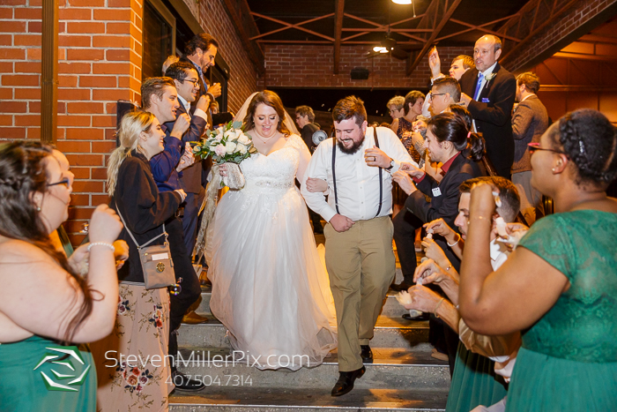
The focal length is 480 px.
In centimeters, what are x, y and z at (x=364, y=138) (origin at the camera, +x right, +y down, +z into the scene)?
(42, -51, 365)

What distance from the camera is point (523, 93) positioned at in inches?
204

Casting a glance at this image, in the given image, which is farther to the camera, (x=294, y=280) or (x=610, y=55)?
(x=610, y=55)

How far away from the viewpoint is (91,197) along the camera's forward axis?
11.6 ft

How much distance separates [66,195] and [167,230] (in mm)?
1691

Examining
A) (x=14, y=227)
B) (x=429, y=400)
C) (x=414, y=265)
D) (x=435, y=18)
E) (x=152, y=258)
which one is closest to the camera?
(x=14, y=227)

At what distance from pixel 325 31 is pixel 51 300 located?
10482mm

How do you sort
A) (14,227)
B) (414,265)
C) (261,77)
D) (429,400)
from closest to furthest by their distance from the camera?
(14,227) → (429,400) → (414,265) → (261,77)

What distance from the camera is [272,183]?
395 cm

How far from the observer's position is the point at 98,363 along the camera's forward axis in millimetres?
2539

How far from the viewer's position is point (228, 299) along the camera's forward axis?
3.79m

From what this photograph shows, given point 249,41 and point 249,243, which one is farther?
point 249,41

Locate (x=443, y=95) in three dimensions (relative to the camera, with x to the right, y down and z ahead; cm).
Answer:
(109, -89, 390)

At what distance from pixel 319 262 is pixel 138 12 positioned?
8.04 feet

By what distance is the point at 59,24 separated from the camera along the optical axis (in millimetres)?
3514

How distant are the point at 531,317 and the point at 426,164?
8.75 ft

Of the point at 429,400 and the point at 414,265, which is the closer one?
the point at 429,400

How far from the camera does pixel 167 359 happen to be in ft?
9.39

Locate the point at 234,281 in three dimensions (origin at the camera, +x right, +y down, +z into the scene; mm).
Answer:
(-584, 594, 3801)

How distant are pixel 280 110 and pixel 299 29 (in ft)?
23.5

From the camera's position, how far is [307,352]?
11.9ft

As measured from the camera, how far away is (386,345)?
13.5 feet

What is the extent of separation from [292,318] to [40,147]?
8.00ft
